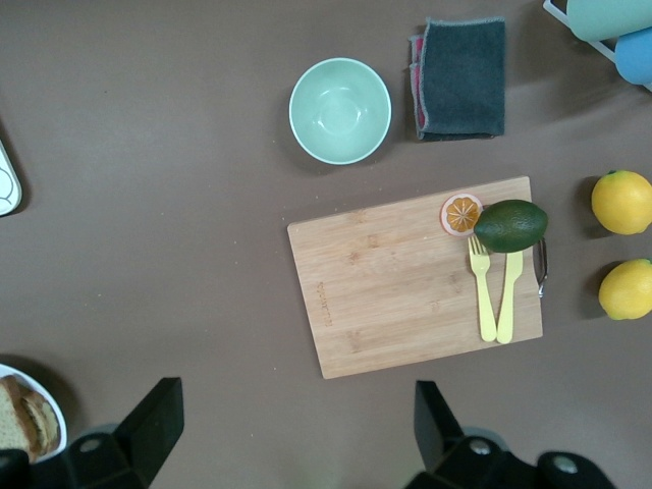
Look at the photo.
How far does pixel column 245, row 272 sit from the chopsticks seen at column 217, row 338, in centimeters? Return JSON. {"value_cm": null}
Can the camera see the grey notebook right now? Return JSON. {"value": false}
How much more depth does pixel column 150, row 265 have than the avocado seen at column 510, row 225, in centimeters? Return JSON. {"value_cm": 8.4}
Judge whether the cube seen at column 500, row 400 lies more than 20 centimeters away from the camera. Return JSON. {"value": null}
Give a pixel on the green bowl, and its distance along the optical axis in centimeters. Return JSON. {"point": [339, 109], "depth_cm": 50.0}
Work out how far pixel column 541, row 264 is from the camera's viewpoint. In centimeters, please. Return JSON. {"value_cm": 55.5}
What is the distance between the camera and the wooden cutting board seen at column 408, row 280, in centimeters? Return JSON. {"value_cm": 55.2}
